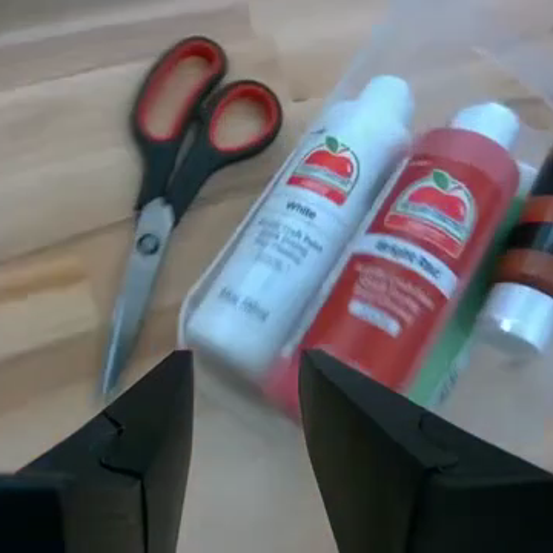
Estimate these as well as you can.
narrower than 4 cm, the red label seen at (327,169)?
(A) No (B) Yes
Answer: B
Let me check the distance from the red label seen at (327,169) to the red-and-black-handled scissors seen at (171,183).
(A) 8.7 cm (B) 4.4 cm
Answer: A
Can you tell me whether the red-and-black-handled scissors or the red label seen at (327,169) is closer to the camera?
(A) the red label (B) the red-and-black-handled scissors
Answer: A
